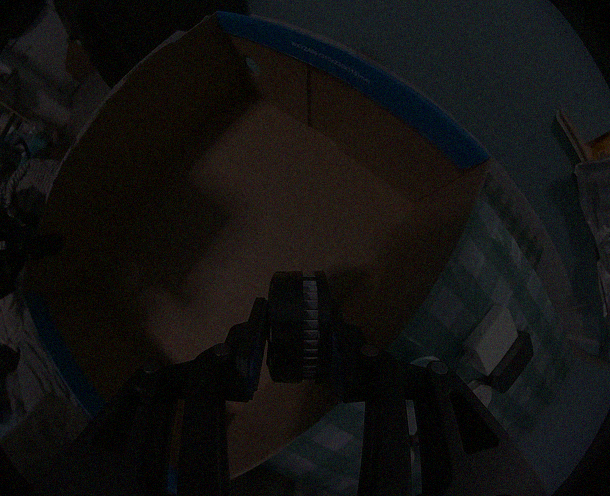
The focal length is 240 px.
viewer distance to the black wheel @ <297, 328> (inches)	4
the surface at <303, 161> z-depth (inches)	8
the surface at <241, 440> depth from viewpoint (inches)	5
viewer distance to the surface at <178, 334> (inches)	8
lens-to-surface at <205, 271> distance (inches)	8
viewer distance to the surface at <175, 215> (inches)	8
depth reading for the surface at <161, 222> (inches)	8
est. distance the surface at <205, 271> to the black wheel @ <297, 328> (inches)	6
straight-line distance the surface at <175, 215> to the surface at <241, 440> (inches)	8
